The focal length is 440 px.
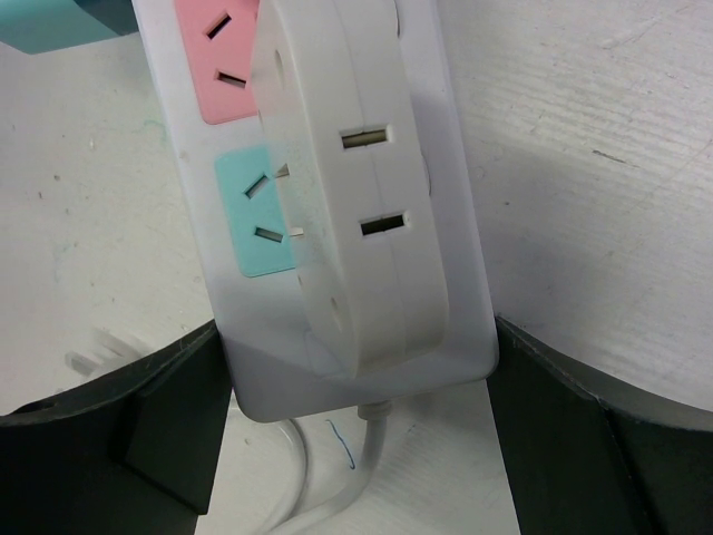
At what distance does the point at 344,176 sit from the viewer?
0.079 metres

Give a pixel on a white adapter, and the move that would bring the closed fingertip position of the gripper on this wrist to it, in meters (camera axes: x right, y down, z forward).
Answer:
(368, 212), offset (0.002, -0.029, -0.069)

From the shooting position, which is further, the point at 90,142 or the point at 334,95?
the point at 90,142

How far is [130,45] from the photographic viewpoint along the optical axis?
0.573 ft

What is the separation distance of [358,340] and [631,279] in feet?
0.320

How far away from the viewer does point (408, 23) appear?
0.373 feet

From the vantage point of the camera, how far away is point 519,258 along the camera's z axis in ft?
0.470

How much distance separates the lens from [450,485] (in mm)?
170

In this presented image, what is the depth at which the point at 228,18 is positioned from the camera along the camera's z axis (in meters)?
0.114

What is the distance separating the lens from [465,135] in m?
0.141

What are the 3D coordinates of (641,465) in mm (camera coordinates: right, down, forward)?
(40, 28, 64)

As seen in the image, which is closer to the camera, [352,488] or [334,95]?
[334,95]

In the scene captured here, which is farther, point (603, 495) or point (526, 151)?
point (526, 151)

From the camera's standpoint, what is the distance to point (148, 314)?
20.3 cm

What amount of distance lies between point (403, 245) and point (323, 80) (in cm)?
3.2

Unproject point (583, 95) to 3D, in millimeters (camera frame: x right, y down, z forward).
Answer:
(64, -53, 127)

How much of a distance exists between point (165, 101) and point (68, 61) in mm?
113

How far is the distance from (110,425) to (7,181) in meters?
0.209
